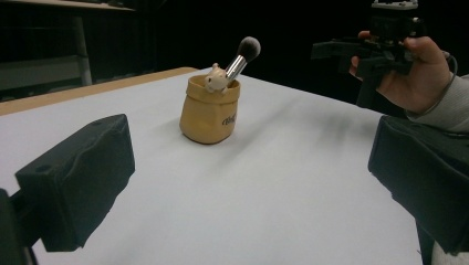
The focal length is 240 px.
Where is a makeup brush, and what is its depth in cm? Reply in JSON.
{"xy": [243, 53], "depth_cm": 31.3}
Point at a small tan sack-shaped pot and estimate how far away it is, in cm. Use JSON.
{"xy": [210, 113], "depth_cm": 31.1}
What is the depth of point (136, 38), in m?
2.50
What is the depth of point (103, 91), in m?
0.50
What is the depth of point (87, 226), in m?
0.06
